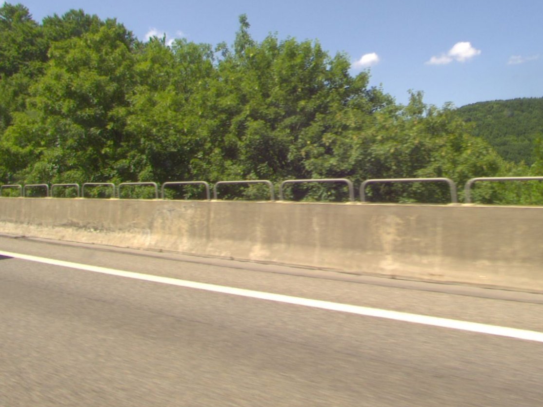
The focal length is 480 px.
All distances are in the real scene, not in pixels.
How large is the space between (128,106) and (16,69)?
1327 inches

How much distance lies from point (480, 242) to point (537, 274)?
90 centimetres

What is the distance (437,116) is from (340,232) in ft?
51.2

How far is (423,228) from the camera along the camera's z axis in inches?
294

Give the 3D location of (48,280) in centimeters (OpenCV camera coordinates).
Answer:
(-352, 117, 819)

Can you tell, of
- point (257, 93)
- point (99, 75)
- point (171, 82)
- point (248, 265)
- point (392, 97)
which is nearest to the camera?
point (248, 265)

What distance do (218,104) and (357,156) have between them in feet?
26.1

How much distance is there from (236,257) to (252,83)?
13.4 metres

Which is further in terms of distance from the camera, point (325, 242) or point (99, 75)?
point (99, 75)

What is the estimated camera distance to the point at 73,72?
24571 mm

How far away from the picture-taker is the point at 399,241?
7.75 m

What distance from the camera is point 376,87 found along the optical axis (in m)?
19.7

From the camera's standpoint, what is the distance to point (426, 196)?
13050mm

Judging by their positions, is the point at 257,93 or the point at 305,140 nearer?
the point at 305,140

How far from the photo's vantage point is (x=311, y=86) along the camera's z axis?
61.5ft

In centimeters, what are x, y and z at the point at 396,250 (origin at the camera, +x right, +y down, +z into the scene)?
(207, 75, 775)

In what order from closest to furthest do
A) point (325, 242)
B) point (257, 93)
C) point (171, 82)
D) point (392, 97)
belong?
point (325, 242), point (257, 93), point (392, 97), point (171, 82)

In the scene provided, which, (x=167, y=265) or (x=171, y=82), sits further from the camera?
(x=171, y=82)

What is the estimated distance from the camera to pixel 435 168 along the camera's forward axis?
12737mm

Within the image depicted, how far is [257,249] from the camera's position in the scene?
9661 millimetres

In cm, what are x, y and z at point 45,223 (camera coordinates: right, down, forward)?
(-689, 57, 1574)

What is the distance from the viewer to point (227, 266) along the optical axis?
9.21 metres

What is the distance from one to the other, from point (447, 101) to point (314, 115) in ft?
24.9
